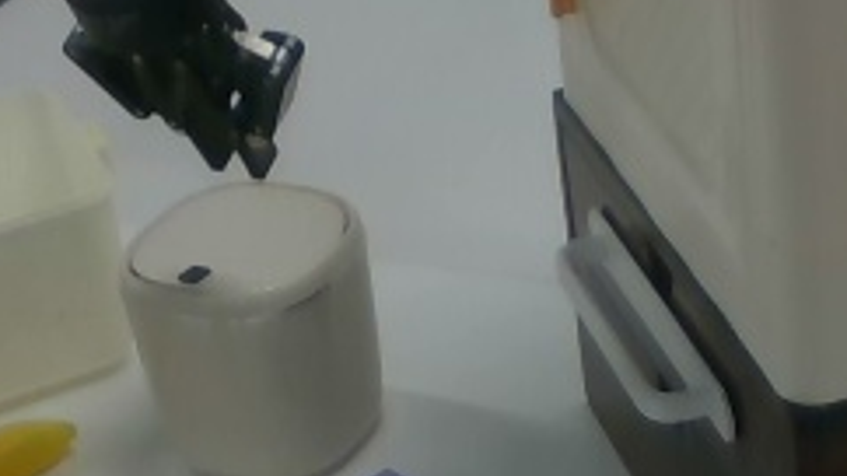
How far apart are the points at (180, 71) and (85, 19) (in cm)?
5.9
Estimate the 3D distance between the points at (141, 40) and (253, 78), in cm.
6.2
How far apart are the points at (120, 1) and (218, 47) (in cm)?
6.1
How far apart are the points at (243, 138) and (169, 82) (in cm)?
4.7
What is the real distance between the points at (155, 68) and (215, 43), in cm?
4.9
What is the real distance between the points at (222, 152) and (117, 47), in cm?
13.4
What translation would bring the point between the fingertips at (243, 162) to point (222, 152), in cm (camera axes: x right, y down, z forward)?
-1.1, -0.6, 0.1
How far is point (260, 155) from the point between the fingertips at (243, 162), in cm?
2.8
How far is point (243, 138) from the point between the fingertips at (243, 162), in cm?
4.6
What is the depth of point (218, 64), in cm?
104.2
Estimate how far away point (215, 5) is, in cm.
101.8
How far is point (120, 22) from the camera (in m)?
1.00
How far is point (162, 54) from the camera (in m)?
1.05
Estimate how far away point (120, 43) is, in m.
1.01
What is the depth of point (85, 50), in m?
1.08
